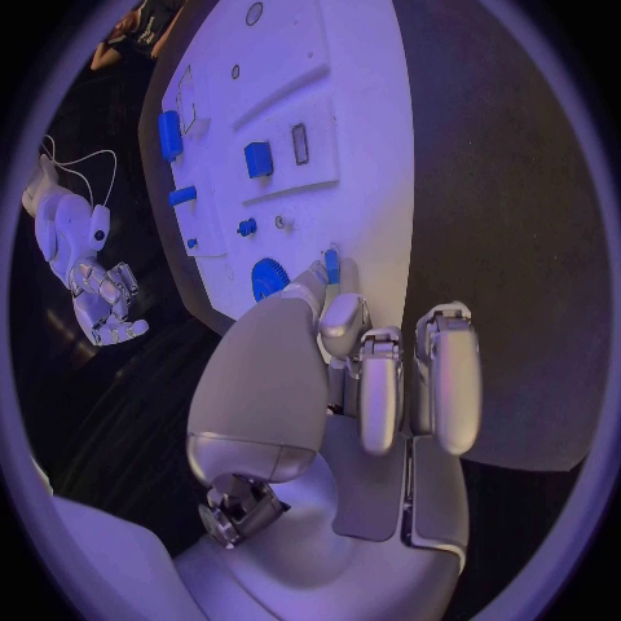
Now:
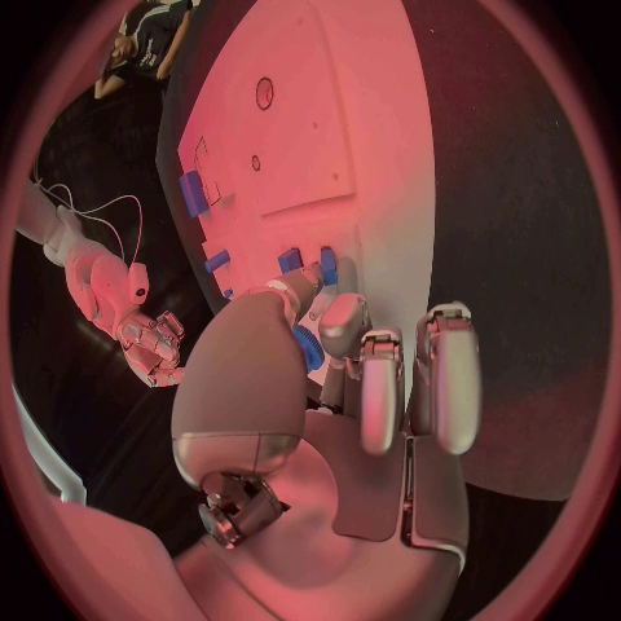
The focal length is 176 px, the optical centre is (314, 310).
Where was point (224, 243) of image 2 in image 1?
[192, 178]
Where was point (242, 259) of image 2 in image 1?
[209, 193]
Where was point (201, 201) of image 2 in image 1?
[175, 137]
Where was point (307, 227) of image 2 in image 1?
[280, 113]
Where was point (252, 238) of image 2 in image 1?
[222, 161]
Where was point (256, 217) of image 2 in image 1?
[228, 134]
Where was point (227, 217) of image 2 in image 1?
[199, 151]
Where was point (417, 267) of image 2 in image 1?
[400, 129]
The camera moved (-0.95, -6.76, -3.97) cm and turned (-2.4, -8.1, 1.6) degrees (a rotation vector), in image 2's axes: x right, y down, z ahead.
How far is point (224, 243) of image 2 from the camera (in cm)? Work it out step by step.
Match in image 1: (192, 178)
Lens distortion: too large to triangulate
Depth by eye ≈ 24.1 cm
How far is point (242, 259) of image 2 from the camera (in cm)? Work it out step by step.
Match in image 1: (209, 193)
Lens distortion: too large to triangulate
Depth by eye ≈ 23.7 cm
